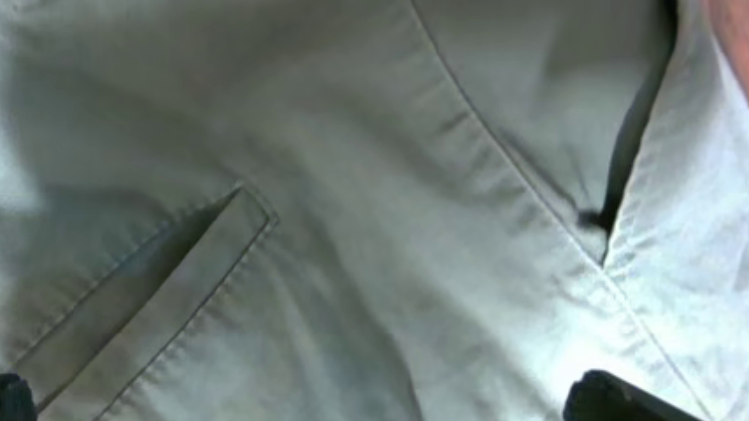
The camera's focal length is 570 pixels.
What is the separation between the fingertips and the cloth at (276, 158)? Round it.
0.07 m

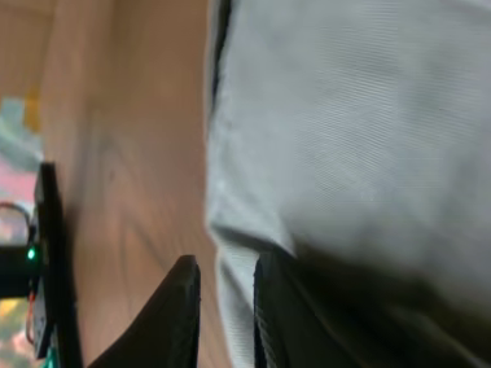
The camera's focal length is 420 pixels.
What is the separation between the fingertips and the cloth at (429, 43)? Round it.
0.09 m

